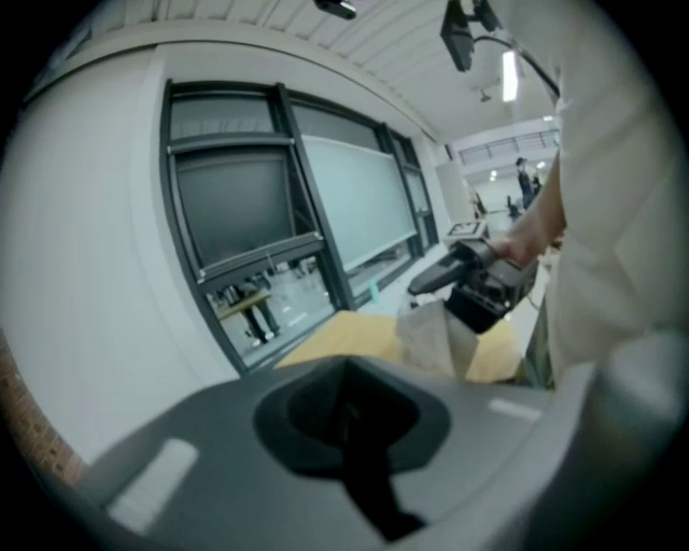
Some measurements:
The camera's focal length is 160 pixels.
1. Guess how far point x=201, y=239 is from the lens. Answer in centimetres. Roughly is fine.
80cm
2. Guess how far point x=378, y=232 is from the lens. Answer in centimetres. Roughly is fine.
162cm
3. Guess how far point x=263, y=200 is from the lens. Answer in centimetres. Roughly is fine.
104cm
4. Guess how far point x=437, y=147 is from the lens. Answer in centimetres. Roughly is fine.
230cm
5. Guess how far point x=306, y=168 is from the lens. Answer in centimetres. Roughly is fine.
103cm
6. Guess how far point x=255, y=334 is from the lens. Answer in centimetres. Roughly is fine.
166cm
